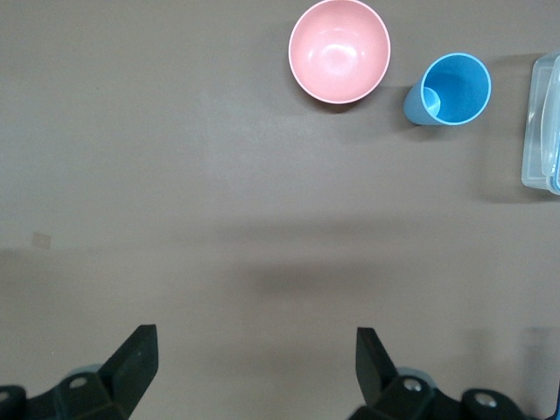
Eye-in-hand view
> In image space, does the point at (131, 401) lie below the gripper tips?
yes
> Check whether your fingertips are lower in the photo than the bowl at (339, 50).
yes
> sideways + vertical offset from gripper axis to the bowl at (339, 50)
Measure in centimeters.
9.5 cm to the right and 25.1 cm up
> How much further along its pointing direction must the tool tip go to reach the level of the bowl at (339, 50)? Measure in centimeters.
34.7 cm
